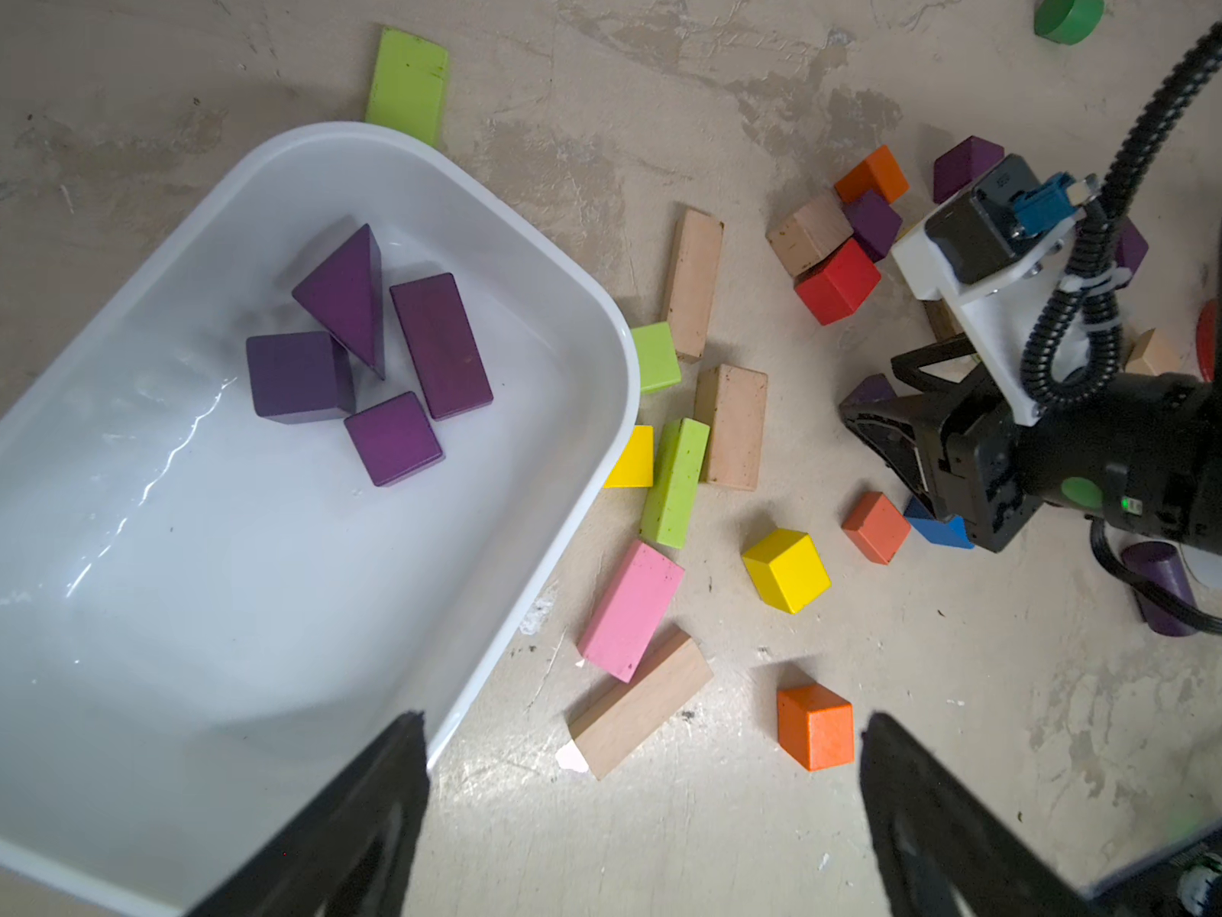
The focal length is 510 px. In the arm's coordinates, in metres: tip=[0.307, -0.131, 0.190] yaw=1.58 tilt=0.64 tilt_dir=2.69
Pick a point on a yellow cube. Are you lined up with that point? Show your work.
Yellow cube: pixel (787, 571)
Going straight down, the gripper lands at: (540, 588)
Error right in the image: about 0.123 m
Error up in the image: about 0.005 m
Image right, in the arm's axes = (cos(yaw), sin(yaw)) = (cos(1.58), sin(1.58)) = (-0.009, 1.000)
Image up, in the arm's axes = (-sin(yaw), cos(yaw)) = (-1.000, -0.009)
Move = error right * image right + error up * image up = 0.123 * (-0.009, 1.000) + 0.005 * (-1.000, -0.009) = (-0.006, 0.123) m
Goal = tip + move = (0.307, -0.131) + (-0.006, 0.123) = (0.301, -0.008) m
Distance to move = sqrt((-0.006)^2 + 0.123^2) = 0.123 m
Lined up (within 0.02 m)? 0.123 >= 0.02, so no
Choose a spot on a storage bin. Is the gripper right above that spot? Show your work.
Storage bin: pixel (493, 215)
Going straight down, the gripper lands at: (540, 588)
Error right in the image: about -0.027 m
Error up in the image: about 0.142 m
Image right, in the arm's axes = (cos(yaw), sin(yaw)) = (cos(1.58), sin(1.58)) = (-0.009, 1.000)
Image up, in the arm's axes = (-sin(yaw), cos(yaw)) = (-1.000, -0.009)
Move = error right * image right + error up * image up = -0.027 * (-0.009, 1.000) + 0.142 * (-1.000, -0.009) = (-0.142, -0.028) m
Goal = tip + move = (0.307, -0.131) + (-0.142, -0.028) = (0.165, -0.159) m
Distance to move = sqrt((-0.142)^2 + (-0.028)^2) = 0.145 m
Lined up (within 0.02 m)? 0.145 >= 0.02, so no
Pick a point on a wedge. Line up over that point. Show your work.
Wedge: pixel (348, 292)
Going straight down, the gripper lands at: (540, 588)
Error right in the image: about -0.082 m
Error up in the image: about 0.120 m
Image right, in the arm's axes = (cos(yaw), sin(yaw)) = (cos(1.58), sin(1.58)) = (-0.009, 1.000)
Image up, in the arm's axes = (-sin(yaw), cos(yaw)) = (-1.000, -0.009)
Move = error right * image right + error up * image up = -0.082 * (-0.009, 1.000) + 0.120 * (-1.000, -0.009) = (-0.119, -0.083) m
Goal = tip + move = (0.307, -0.131) + (-0.119, -0.083) = (0.188, -0.214) m
Distance to move = sqrt((-0.119)^2 + (-0.083)^2) = 0.145 m
Already lined up (within 0.02 m)? 0.145 >= 0.02, so no
